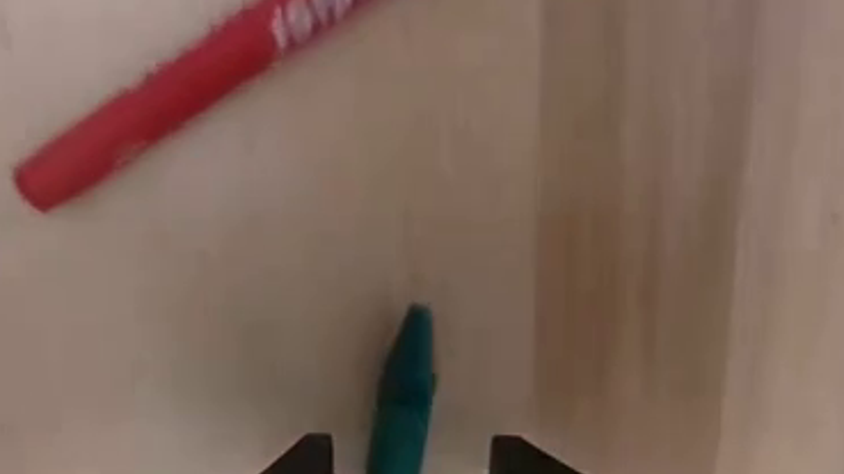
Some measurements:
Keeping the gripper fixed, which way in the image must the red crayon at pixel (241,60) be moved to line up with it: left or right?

right

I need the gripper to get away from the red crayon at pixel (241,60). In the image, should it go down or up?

down

